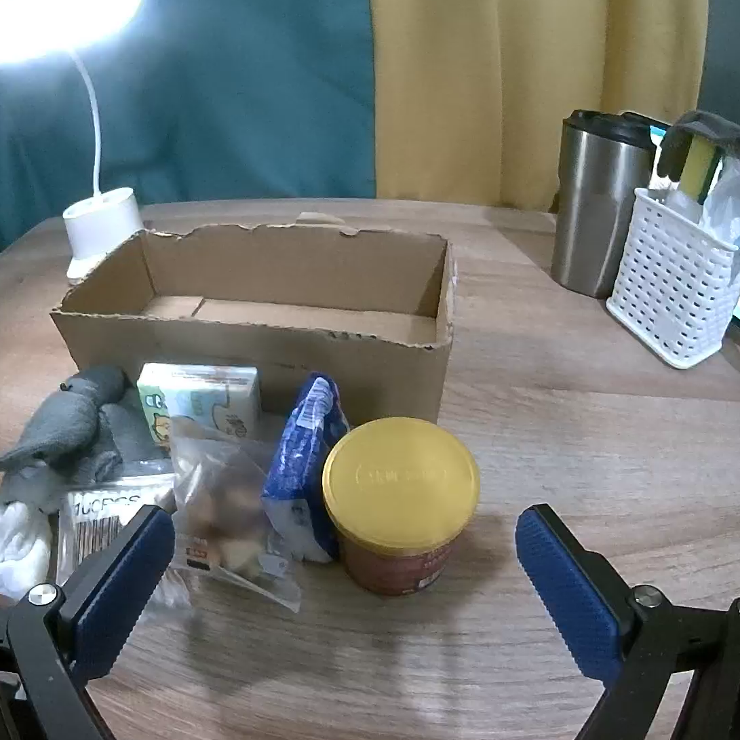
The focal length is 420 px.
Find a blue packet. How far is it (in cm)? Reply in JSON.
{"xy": [291, 496], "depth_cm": 14.8}
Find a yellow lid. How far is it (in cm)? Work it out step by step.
Location: (401, 481)
Edges: (322, 486), (479, 486)
Apparent span = 479 - 322 = 157 px
Physical span ≈ 5.6 cm
Distance from the camera = focal length × physical span / apparent span = 420 × 5.6 / 157 = 15.0 cm
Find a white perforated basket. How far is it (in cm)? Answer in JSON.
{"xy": [679, 282], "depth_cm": 22.9}
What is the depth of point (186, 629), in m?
0.156
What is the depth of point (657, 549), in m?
0.166
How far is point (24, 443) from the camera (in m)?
0.173
